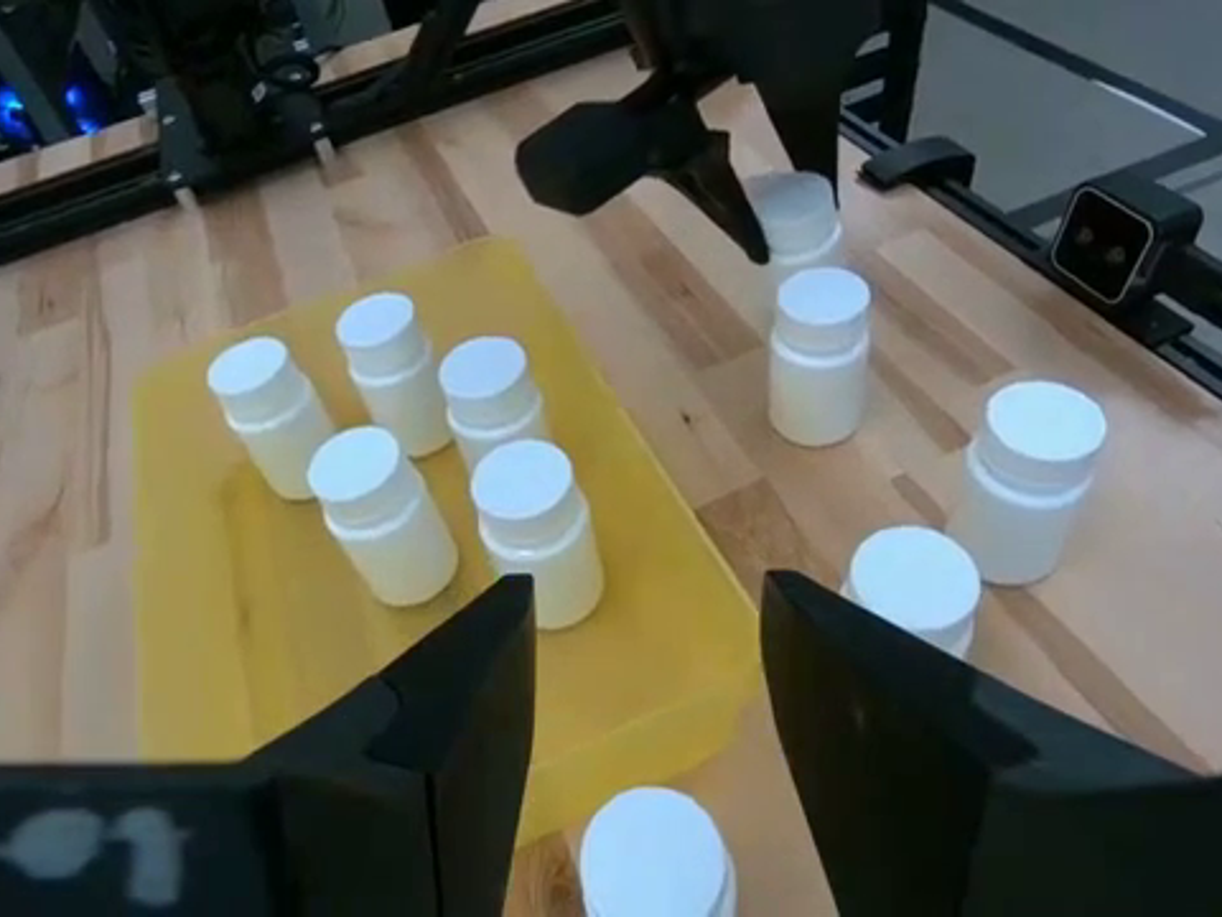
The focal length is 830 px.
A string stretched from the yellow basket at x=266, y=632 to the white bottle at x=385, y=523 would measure 90 millimetres.
